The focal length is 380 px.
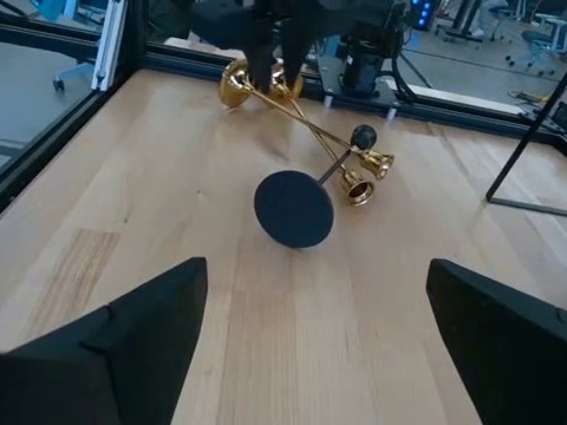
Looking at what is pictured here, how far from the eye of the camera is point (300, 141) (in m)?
0.492

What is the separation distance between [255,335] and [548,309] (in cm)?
20.6

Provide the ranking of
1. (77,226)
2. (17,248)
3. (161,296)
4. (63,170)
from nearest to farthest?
(161,296), (17,248), (77,226), (63,170)

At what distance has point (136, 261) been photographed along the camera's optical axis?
288mm

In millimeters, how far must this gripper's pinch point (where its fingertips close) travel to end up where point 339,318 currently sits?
185

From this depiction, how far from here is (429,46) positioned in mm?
4869

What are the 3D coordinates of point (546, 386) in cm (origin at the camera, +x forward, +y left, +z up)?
(6.6, -4.6, -3.0)

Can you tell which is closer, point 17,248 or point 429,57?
point 17,248

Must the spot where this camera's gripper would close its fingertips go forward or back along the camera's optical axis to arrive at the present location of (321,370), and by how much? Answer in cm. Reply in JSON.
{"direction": "forward", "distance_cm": 13.7}

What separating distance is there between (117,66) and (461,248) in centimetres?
50.1

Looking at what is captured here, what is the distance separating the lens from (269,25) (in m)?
0.350

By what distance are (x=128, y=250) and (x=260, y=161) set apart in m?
0.191

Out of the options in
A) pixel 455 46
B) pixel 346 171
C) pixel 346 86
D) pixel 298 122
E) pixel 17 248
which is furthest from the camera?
pixel 455 46

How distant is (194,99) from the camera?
1.745ft

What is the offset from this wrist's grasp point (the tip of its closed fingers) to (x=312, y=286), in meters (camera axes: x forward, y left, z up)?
(0.192, -0.011, -0.040)

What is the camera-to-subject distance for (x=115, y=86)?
1.700 feet

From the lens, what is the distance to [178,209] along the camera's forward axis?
1.127 ft

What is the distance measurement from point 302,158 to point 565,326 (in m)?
0.399

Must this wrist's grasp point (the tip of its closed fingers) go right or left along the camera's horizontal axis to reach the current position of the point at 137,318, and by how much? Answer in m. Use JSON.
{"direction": "left", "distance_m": 0.038}

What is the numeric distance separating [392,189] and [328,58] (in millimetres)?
338

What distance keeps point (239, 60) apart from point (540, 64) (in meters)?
5.693

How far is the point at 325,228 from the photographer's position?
31.2 centimetres

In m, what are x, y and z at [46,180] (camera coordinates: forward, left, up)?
(0.342, 0.211, 0.029)

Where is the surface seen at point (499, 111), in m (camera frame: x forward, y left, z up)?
(0.691, -0.393, 0.184)

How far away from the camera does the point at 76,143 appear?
39.5cm

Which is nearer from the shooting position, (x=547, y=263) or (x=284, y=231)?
(x=284, y=231)
